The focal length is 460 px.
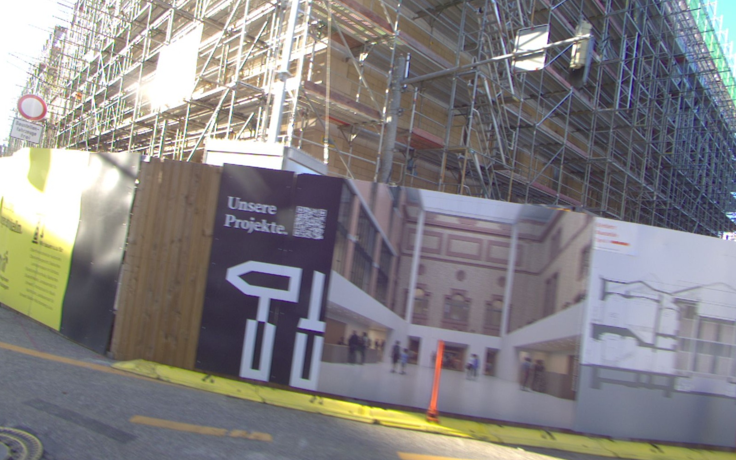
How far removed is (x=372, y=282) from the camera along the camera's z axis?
4315 mm

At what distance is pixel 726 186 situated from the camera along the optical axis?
39189 mm

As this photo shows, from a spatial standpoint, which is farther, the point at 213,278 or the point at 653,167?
the point at 653,167

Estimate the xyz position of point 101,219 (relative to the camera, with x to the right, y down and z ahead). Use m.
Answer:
(-2.80, -0.11, 4.64)

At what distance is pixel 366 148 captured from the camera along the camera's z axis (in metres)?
13.1

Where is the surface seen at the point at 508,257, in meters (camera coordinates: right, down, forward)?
(1.33, 0.25, 4.42)

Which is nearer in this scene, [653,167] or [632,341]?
[632,341]

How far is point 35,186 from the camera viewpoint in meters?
5.40

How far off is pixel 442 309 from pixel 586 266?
144cm

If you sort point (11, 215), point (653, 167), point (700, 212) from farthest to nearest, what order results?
1. point (700, 212)
2. point (653, 167)
3. point (11, 215)

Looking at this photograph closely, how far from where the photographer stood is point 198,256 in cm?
440

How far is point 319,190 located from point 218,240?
1100mm

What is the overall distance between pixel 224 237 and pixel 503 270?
106 inches

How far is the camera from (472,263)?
4.38 meters

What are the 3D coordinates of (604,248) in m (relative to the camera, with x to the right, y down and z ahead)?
(2.27, 0.16, 4.53)

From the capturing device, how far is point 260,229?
14.3 ft

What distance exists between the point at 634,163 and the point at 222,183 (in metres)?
29.0

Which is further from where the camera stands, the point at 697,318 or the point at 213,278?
the point at 697,318

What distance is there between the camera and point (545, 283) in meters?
4.41

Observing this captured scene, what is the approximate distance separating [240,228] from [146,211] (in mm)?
1012

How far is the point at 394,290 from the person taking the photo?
4311 mm

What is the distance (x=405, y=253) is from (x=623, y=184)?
22.7 meters

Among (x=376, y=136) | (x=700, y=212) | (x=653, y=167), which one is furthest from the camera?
(x=700, y=212)
